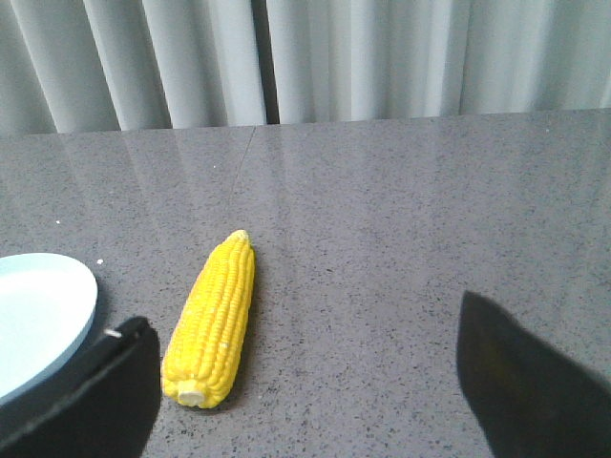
how far away is the surface at (x=491, y=287) from the camera in this shot
I need it in metres. Answer in a sentence.

It's about 0.407 meters away.

So which is further, the surface at (x=455, y=198) or the surface at (x=395, y=128)? Tell me briefly.

Probably the surface at (x=395, y=128).

distance camera the surface at (x=605, y=119)
I need it in metres. Tell me briefly.

0.677 meters from the camera.

